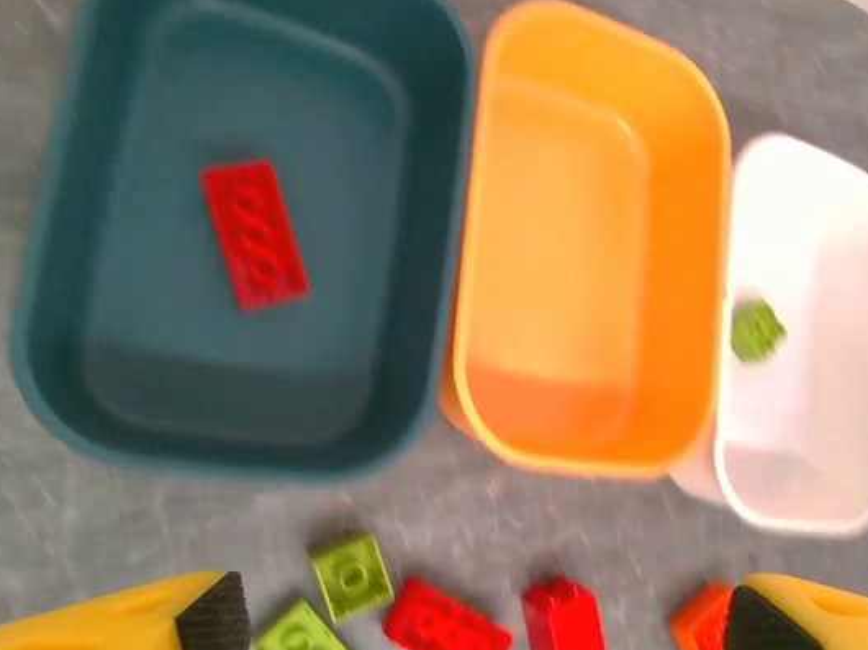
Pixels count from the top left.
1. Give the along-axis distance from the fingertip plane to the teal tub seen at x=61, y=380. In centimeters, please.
16.1
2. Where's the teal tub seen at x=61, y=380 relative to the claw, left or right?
left
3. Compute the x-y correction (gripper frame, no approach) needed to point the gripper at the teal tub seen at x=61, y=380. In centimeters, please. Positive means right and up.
(-17.5, -4.8)
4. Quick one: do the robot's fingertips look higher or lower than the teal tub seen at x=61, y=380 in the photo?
lower
